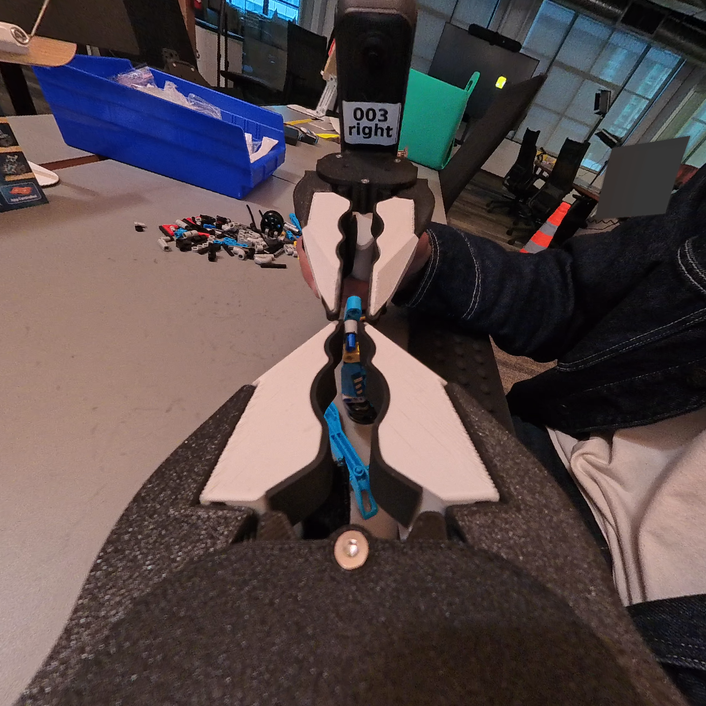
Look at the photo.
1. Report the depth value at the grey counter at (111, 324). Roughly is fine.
25 cm
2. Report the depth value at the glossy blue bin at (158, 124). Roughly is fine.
43 cm
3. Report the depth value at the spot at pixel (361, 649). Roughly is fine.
4 cm
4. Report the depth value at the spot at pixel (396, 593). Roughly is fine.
5 cm
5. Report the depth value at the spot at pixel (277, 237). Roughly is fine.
42 cm
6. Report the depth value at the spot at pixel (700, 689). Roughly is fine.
17 cm
